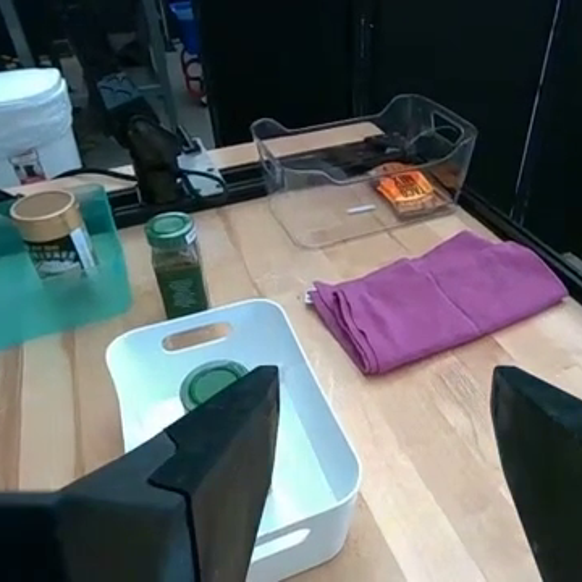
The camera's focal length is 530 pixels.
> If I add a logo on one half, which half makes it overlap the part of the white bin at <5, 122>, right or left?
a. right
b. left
b
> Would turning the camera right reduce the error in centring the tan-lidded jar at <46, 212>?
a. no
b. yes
a
